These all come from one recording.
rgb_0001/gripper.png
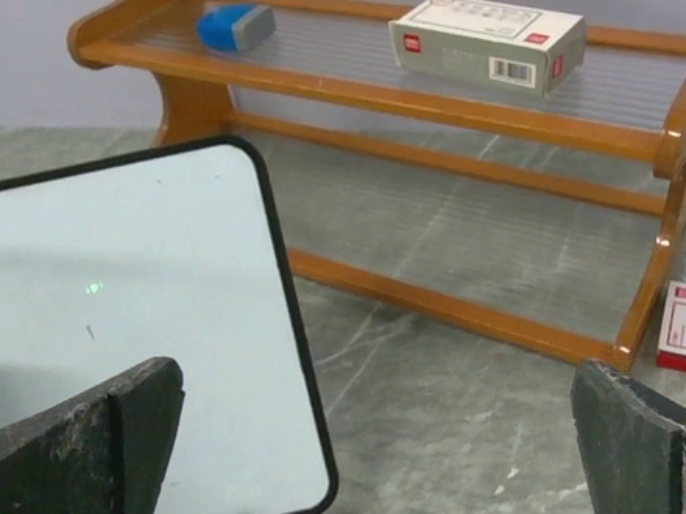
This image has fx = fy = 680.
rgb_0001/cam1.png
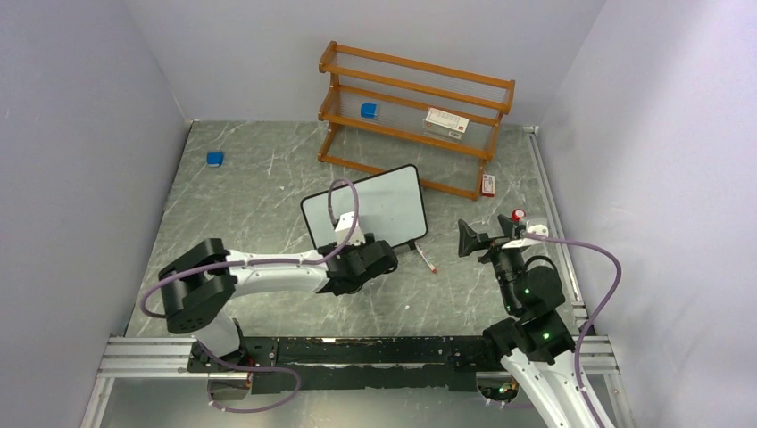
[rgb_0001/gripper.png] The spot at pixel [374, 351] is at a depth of 490 mm.
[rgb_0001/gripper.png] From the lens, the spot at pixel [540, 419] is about 422 mm away.
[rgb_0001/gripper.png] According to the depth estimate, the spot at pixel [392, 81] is 469 mm from the camera.
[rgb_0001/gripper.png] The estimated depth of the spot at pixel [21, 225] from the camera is 358 mm.
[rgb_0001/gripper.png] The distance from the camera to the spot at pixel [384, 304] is 526 mm.
